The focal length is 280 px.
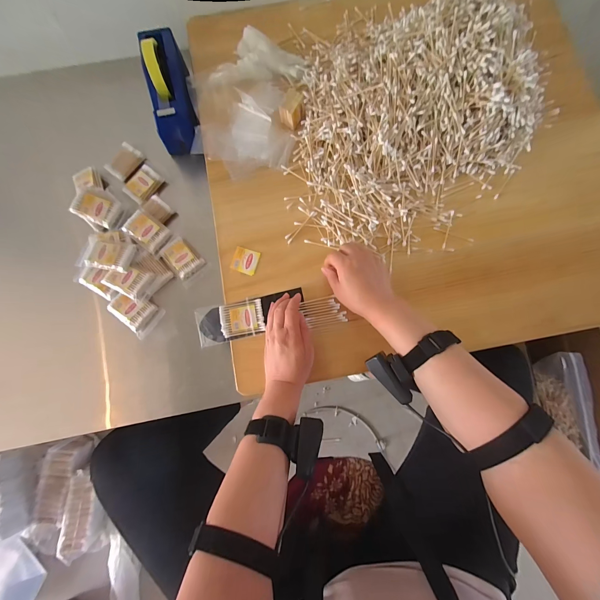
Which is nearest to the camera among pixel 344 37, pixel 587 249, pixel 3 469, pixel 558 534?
pixel 558 534

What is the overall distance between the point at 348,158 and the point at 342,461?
21.69 inches

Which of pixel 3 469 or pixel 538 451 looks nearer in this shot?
pixel 538 451

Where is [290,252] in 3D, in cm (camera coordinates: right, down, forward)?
(-1.7, -8.5, 50.1)

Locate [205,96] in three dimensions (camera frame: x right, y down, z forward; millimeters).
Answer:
(-182, -389, 542)

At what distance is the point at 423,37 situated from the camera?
0.469 meters

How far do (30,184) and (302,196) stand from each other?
797mm

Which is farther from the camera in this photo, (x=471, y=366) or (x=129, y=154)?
(x=129, y=154)

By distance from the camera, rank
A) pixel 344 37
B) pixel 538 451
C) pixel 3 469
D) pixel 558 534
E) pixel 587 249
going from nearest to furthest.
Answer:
pixel 558 534
pixel 538 451
pixel 587 249
pixel 344 37
pixel 3 469

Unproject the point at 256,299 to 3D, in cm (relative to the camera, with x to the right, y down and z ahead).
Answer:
(-7.4, -0.1, 48.3)

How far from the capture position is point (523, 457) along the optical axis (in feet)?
0.881

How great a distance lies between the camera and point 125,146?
57.8 cm

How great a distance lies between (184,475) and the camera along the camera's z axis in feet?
1.765

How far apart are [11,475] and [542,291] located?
131.6 cm

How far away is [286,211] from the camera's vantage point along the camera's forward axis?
0.512 meters

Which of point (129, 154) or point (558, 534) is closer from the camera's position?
point (558, 534)

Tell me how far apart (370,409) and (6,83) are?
51.47 inches

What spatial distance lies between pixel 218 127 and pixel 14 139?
63.1cm

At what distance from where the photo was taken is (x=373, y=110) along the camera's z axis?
1.606 feet

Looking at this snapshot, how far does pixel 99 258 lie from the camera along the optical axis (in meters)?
0.513

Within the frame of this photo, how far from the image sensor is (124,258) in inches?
20.18

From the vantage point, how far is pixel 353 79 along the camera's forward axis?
49.9 centimetres

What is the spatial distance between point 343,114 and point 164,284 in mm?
449
